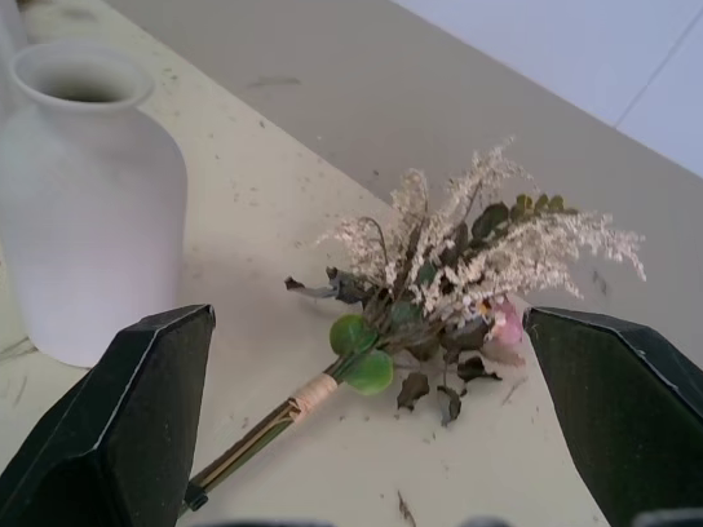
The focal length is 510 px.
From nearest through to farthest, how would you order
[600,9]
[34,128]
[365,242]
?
[34,128], [365,242], [600,9]

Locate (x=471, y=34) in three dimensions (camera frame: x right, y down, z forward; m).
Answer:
(0.164, -0.314, 0.702)

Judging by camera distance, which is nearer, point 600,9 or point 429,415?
point 429,415

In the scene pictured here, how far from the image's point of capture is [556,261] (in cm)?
27.5

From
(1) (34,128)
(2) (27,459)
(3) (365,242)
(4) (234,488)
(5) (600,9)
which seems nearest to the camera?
(2) (27,459)

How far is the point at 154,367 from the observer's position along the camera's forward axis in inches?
2.79

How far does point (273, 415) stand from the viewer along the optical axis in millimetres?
236

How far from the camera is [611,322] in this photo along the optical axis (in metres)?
0.083

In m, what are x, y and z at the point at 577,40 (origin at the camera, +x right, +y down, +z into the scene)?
(0.278, -0.275, 0.635)

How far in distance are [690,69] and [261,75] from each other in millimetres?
480

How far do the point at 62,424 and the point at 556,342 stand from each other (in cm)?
8.1

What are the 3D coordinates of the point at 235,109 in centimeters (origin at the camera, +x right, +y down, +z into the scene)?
(-10.1, -13.6, 44.4)

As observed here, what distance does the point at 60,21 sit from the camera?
455 millimetres

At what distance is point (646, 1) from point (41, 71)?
63.7cm

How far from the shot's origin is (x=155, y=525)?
0.068 m

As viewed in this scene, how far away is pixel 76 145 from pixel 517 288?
0.219 meters

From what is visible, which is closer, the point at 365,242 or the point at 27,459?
the point at 27,459

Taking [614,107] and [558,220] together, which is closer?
[558,220]

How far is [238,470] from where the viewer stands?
0.778ft

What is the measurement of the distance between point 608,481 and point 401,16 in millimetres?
755

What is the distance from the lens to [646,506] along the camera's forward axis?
0.231 feet

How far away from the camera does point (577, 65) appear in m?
0.647
